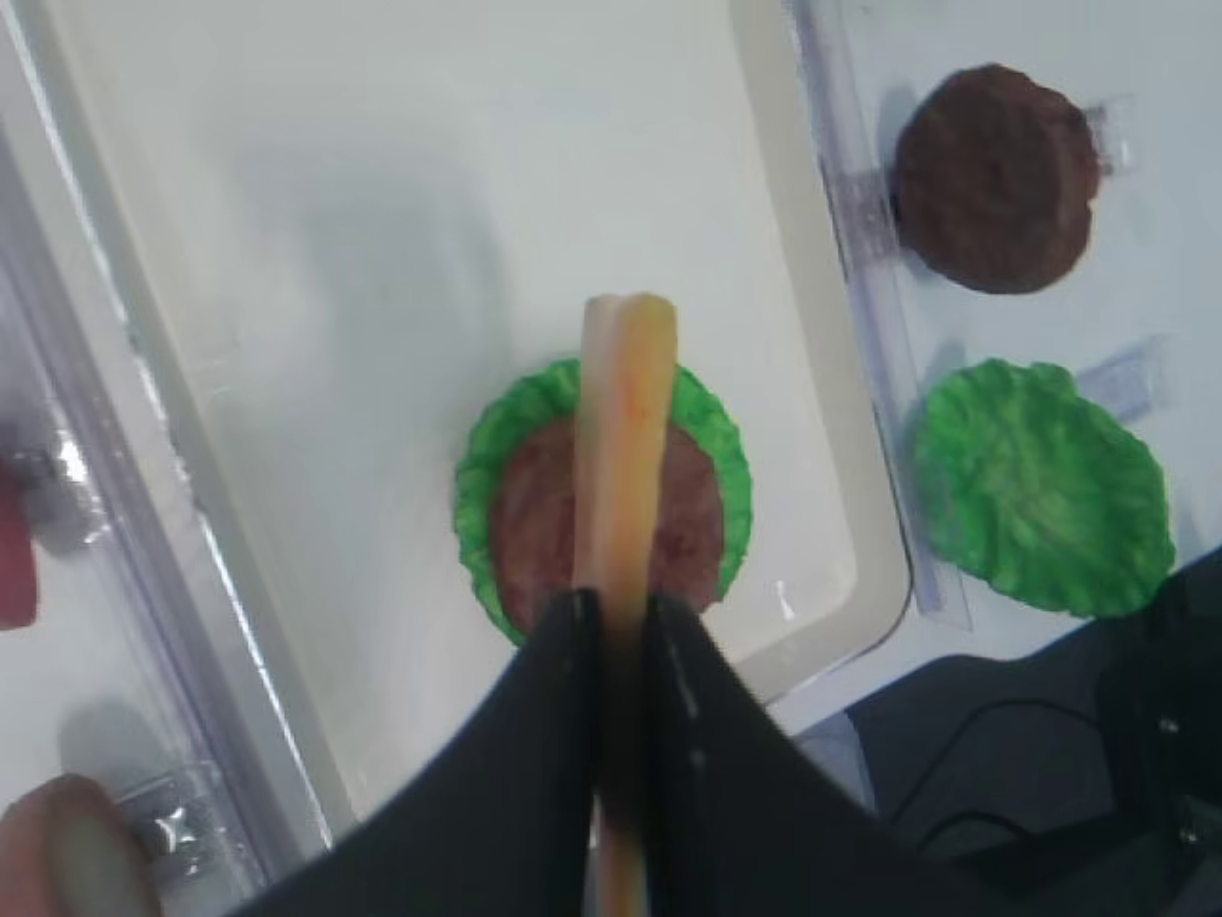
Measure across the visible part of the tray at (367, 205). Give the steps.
Actual size ≈ 25.1 cm
Edge pixels: (171, 416), (829, 225)
Size in the image = √((829 − 171)² + (416 − 225)²) = 685 px
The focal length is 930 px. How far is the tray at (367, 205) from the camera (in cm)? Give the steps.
Depth = focal length × actual size / size in the image = 930 × 25.1 / 685 = 34.1 cm
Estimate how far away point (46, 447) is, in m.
0.29
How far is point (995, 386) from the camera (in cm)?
39.6
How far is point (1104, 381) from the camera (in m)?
0.47
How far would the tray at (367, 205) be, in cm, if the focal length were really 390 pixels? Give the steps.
Depth = focal length × actual size / size in the image = 390 × 25.1 / 685 = 14.3 cm
